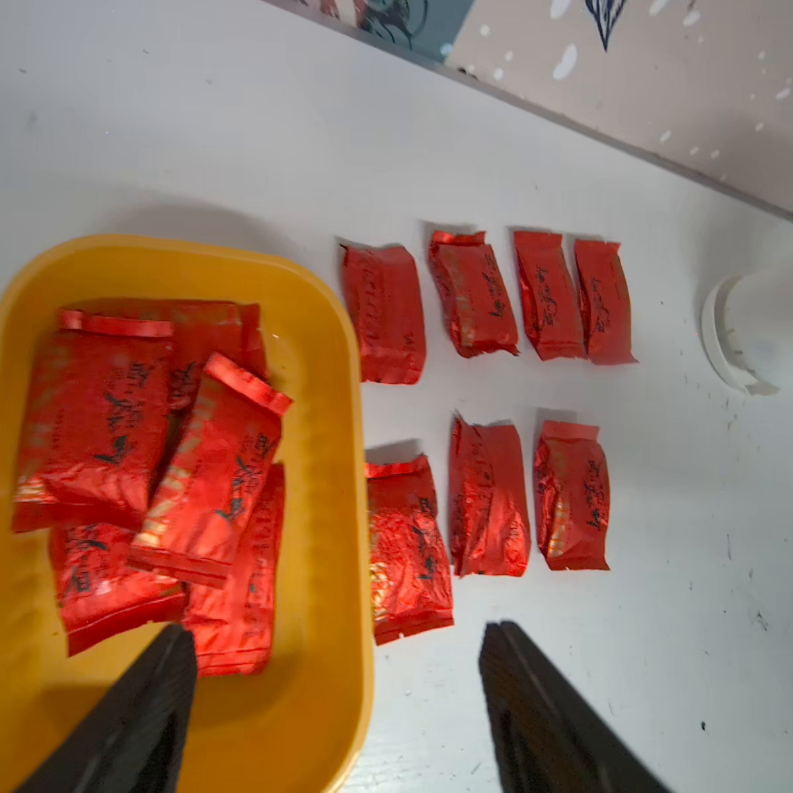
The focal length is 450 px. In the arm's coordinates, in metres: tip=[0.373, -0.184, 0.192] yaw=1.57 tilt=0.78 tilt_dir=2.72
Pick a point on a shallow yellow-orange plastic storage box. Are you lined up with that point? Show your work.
Shallow yellow-orange plastic storage box: at (277, 733)
Going straight down, the gripper lands at: (232, 557)
Offset right in the picture ≈ 0.026 m
Offset up in the picture ≈ -0.081 m
Picture right, in the arm's axes = (cos(yaw), sin(yaw)) = (cos(1.57), sin(1.57)) = (0.001, 1.000)
Picture up, in the arm's axes = (-sin(yaw), cos(yaw)) = (-1.000, 0.001)
Move = offset right × picture right + offset up × picture up = 0.026 × (0.001, 1.000) + (-0.081) × (-1.000, 0.001) = (0.081, 0.026) m
Goal = tip + move = (0.373, -0.184) + (0.081, 0.026) = (0.454, -0.158) m
Length of the move = √(0.081² + 0.026²) = 0.085 m
Lined up (within 0.02 m)? 0.085 ≥ 0.02, so no
